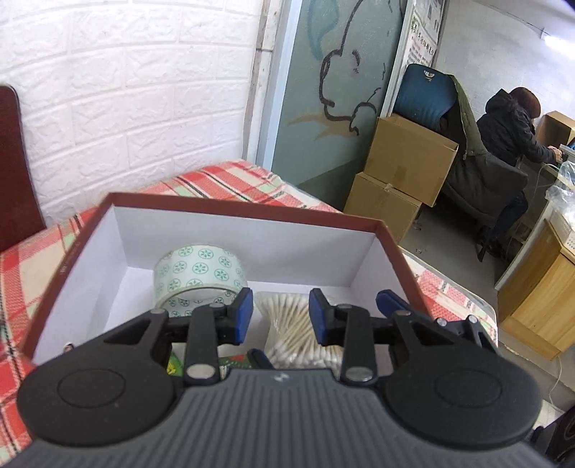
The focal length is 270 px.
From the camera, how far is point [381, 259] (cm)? ~25.8 cm
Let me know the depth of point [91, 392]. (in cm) ~4.4 cm
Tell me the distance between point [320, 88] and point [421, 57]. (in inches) ~44.3 in
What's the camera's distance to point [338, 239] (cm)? ~27.6 cm
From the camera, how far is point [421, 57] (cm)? ~123.0 cm
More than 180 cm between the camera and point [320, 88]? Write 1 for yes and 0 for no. 0
